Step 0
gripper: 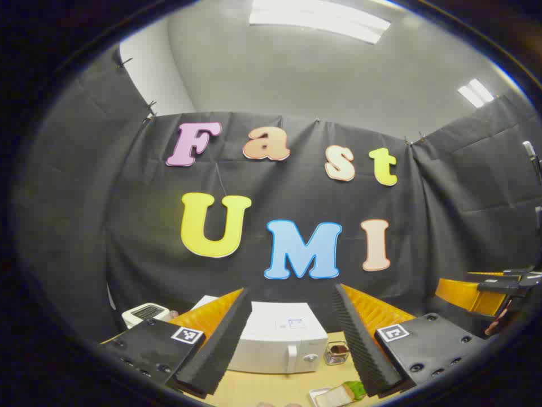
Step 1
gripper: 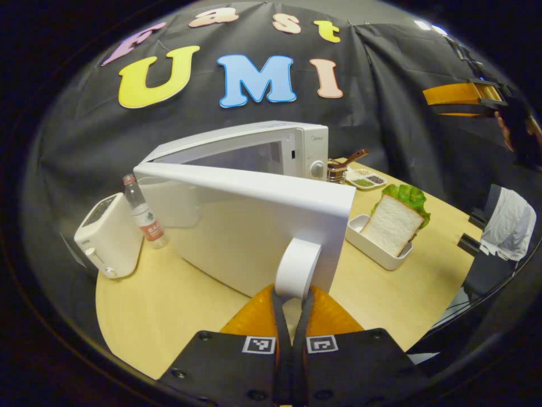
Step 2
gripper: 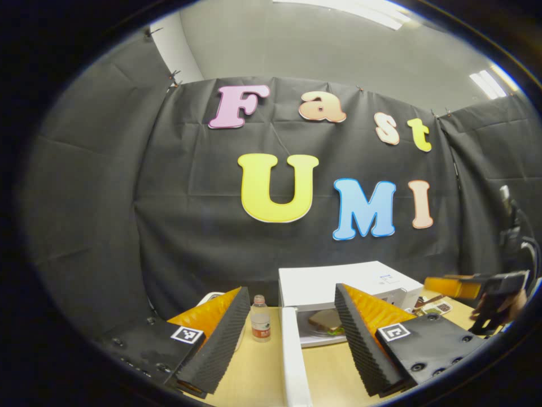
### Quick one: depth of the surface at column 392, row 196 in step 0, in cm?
approx. 90.1 centimetres

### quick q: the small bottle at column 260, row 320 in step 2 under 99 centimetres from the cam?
yep

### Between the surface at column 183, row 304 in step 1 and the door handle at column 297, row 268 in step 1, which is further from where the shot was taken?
the surface at column 183, row 304 in step 1

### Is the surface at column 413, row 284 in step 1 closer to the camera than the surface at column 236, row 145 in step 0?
yep

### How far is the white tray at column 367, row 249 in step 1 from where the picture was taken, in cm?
approx. 34.4 centimetres

